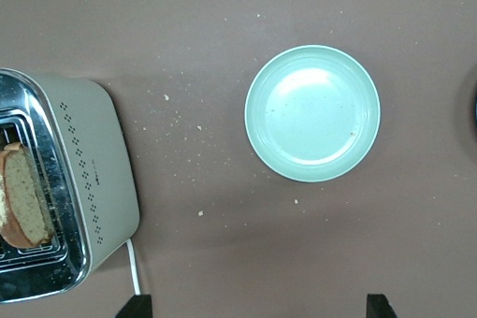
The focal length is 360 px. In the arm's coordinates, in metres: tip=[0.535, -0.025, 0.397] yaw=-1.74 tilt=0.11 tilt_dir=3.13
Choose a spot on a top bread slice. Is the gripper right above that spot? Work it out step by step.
Top bread slice: pixel (13, 191)
Where the gripper would land: (272, 157)
Error right in the picture ~ -0.241 m
Error up in the picture ~ 0.009 m, after correcting for the viewing angle (in raw pixels, the point is below the landing spot)
Picture right, in the arm's axes = (cos(yaw), sin(yaw)) = (cos(-1.74), sin(-1.74)) = (-0.168, -0.986)
Picture up, in the arm's axes = (-sin(yaw), cos(yaw)) = (0.986, -0.168)
Move = error right * picture right + error up * picture up = -0.241 * (-0.168, -0.986) + 0.009 * (0.986, -0.168) = (0.049, 0.236) m
Goal = tip + move = (0.535, -0.025) + (0.049, 0.236) = (0.584, 0.211) m
Distance to move = sqrt(0.049**2 + 0.236**2) = 0.241 m
Lined up (within 0.02 m)? 0.241 >= 0.02, so no
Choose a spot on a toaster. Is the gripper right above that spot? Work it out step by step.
Toaster: pixel (63, 118)
Where the gripper would land: (272, 157)
Error right in the picture ~ -0.219 m
Error up in the picture ~ 0.072 m
Picture right, in the arm's axes = (cos(yaw), sin(yaw)) = (cos(-1.74), sin(-1.74)) = (-0.168, -0.986)
Picture up, in the arm's axes = (-sin(yaw), cos(yaw)) = (0.986, -0.168)
Move = error right * picture right + error up * picture up = -0.219 * (-0.168, -0.986) + 0.072 * (0.986, -0.168) = (0.108, 0.204) m
Goal = tip + move = (0.535, -0.025) + (0.108, 0.204) = (0.643, 0.179) m
Distance to move = sqrt(0.108**2 + 0.204**2) = 0.231 m
Lined up (within 0.02 m)? 0.231 >= 0.02, so no
